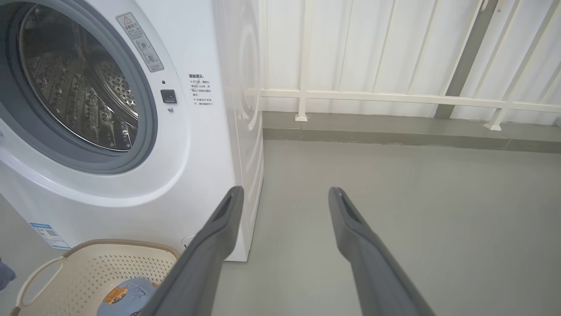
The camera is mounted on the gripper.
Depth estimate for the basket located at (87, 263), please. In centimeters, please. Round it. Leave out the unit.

51

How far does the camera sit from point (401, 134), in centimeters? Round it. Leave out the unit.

115

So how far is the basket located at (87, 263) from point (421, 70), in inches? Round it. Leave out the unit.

64

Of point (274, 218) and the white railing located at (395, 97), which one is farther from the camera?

white railing located at (395, 97)

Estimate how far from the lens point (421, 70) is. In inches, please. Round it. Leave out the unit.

46

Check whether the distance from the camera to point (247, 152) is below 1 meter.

Yes

